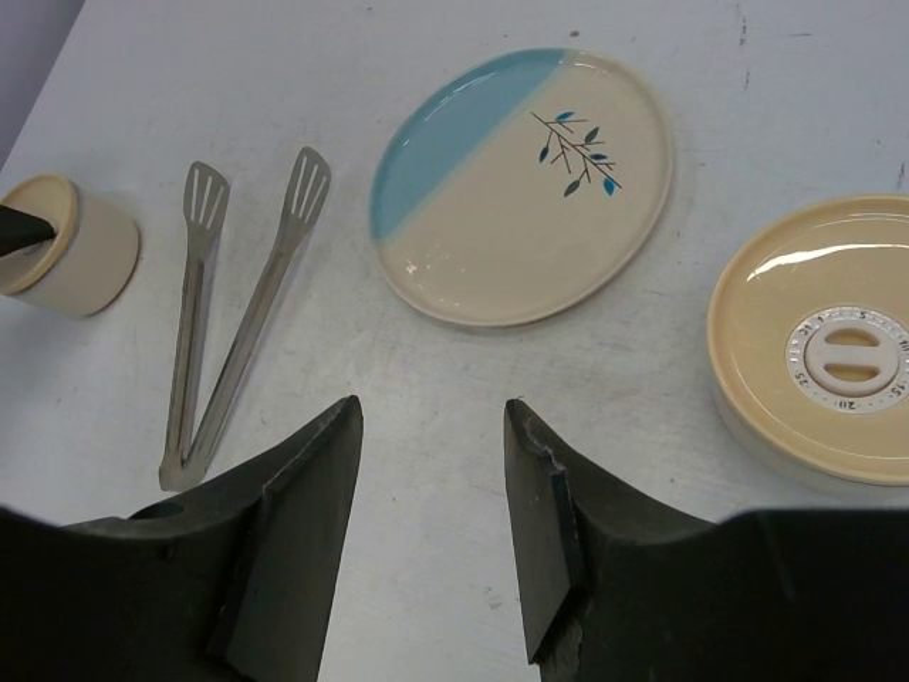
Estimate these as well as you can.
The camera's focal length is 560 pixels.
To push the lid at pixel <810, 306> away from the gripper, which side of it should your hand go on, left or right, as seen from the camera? left
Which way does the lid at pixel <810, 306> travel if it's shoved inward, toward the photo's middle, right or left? left
